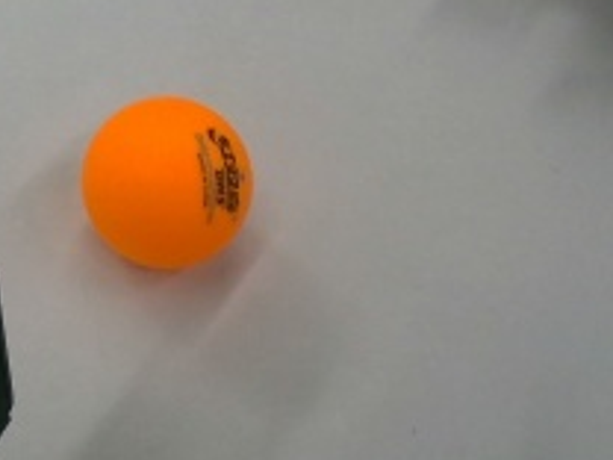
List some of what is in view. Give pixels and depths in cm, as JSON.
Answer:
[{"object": "ball", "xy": [166, 181], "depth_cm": 13.5}]

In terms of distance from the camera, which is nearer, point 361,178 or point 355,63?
point 361,178

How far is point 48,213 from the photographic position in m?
0.160

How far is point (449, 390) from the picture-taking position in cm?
16.7

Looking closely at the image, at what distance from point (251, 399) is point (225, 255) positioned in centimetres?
4.0

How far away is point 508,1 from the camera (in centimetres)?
27.5

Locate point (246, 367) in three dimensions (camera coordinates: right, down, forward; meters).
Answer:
(-0.015, 0.034, 0.154)

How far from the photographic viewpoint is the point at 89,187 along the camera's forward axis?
14.1 centimetres

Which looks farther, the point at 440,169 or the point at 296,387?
the point at 440,169

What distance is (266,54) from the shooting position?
216mm

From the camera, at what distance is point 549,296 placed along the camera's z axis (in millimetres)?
195

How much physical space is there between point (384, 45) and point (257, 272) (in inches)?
4.30

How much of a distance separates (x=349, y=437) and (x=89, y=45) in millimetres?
138

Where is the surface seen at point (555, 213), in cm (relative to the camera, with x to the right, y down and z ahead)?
(8.0, -0.5, 21.4)

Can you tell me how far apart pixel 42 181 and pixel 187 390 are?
6.8 cm

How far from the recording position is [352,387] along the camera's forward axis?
160mm

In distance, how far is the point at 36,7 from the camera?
0.649 ft

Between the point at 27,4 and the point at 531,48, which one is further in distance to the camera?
the point at 531,48
